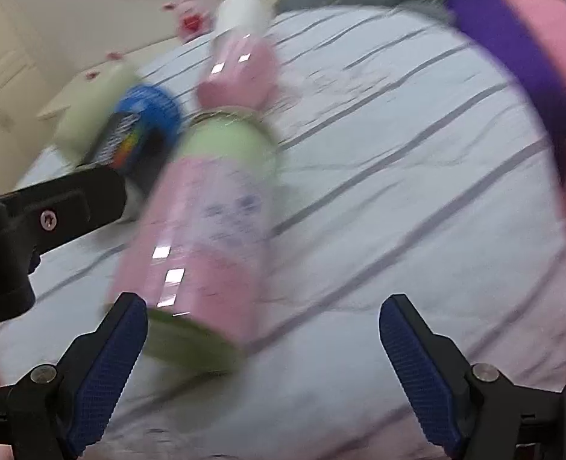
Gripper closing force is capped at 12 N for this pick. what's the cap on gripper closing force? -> 12 N
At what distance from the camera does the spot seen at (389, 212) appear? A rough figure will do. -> Looks like 20 cm.
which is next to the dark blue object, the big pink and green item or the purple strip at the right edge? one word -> pink
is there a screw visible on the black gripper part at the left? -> Yes, there's a screw on it.
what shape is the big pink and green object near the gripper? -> roughly cylindrical
